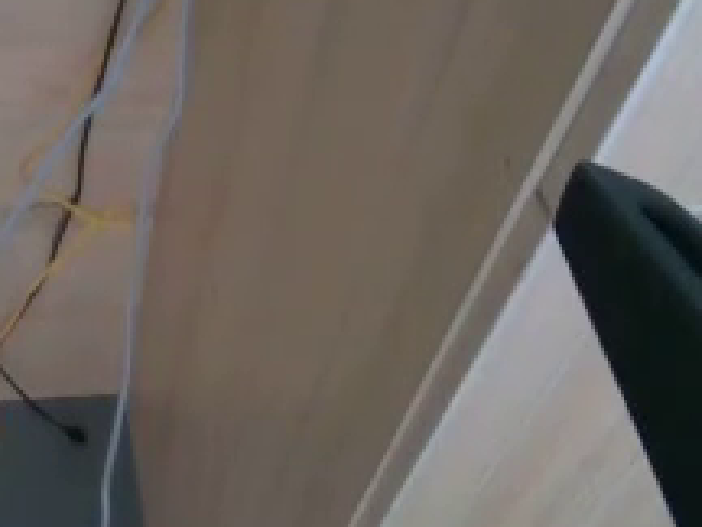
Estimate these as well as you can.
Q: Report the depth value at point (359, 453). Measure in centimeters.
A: That's 59.2 cm.
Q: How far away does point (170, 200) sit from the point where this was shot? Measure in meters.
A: Point (170, 200) sits about 0.948 m away.
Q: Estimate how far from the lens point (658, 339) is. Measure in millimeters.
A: 123 mm from the camera.
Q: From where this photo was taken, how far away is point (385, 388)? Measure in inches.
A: Approximately 21.9 in.
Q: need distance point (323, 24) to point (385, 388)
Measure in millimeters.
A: approx 201 mm
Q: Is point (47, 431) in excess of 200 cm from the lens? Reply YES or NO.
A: NO
